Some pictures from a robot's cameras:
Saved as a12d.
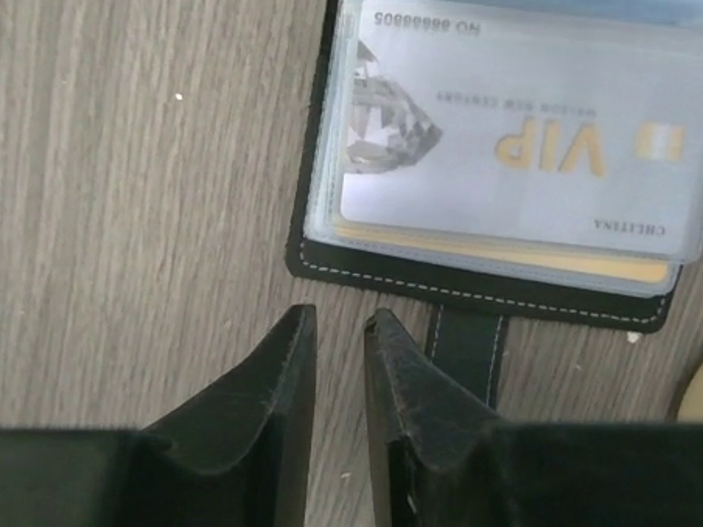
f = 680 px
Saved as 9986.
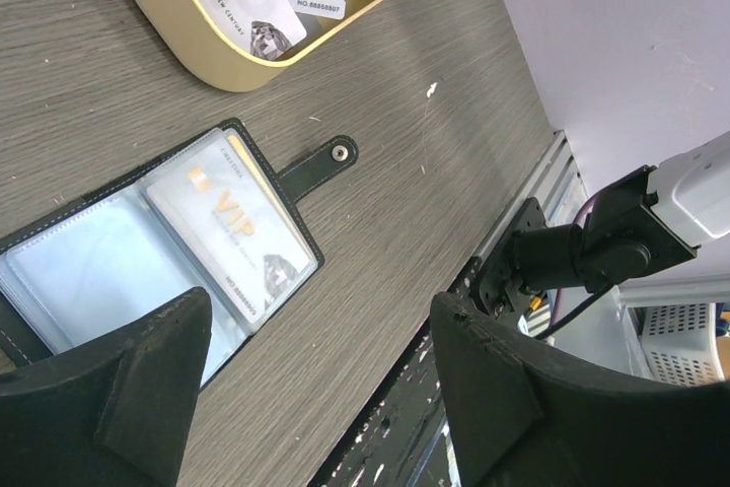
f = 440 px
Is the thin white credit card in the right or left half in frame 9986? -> left
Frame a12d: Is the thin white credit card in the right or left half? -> right
